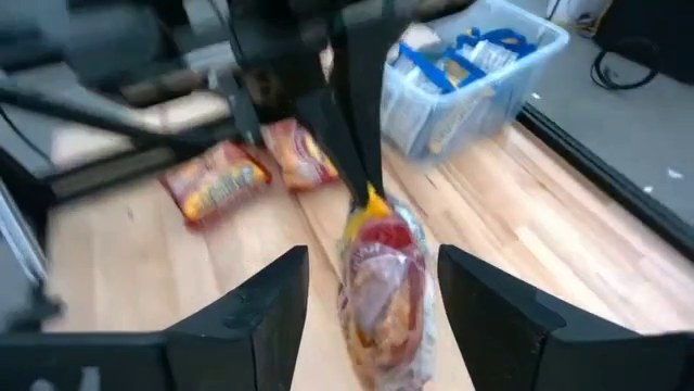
is the red Maruchan packet at (x=218, y=179) over 5 centimeters wide
(Y/N)
Y
Give me the range from the camera to the red Maruchan packet at (x=218, y=179). [cm]
48.7
